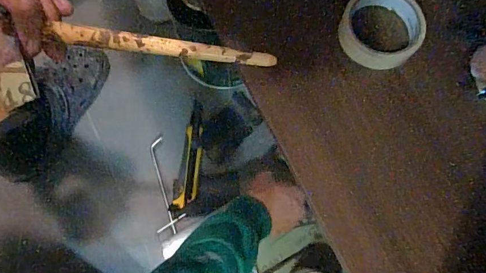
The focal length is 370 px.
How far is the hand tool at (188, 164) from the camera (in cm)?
64.0
